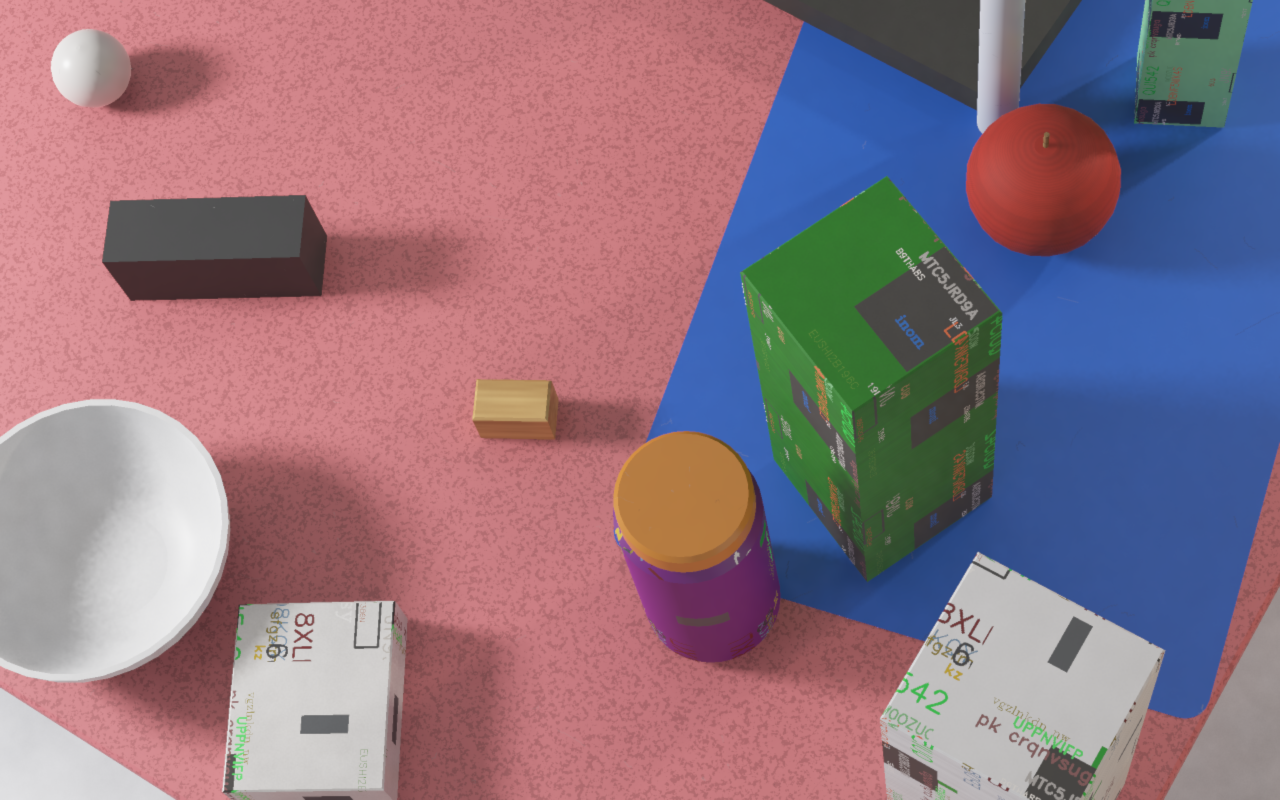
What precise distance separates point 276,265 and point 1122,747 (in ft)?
1.551

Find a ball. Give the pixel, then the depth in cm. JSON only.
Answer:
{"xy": [91, 68], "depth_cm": 116.0}

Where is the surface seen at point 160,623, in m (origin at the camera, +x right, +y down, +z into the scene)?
(-0.222, 0.104, 1.069)

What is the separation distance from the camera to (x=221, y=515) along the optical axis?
1044 millimetres

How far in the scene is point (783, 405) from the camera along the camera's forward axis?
972 millimetres

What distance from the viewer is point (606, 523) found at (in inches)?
42.11

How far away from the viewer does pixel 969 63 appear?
1121 millimetres

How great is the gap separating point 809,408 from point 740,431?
0.508 feet

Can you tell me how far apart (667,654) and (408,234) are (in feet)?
0.838

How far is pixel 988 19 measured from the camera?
3.379 feet

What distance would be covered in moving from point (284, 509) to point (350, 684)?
0.108 meters

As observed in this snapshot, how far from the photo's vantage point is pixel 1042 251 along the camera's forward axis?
41.93 inches

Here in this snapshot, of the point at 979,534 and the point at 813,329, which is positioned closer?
the point at 813,329

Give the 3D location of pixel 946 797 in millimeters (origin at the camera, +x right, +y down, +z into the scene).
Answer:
(115, 149, 864)

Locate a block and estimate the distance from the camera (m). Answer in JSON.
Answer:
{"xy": [215, 248], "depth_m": 1.102}

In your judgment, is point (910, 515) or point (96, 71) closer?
point (910, 515)

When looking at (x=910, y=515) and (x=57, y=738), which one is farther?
(x=57, y=738)

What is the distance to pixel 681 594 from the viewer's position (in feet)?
3.095

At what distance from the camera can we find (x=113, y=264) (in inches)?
43.65
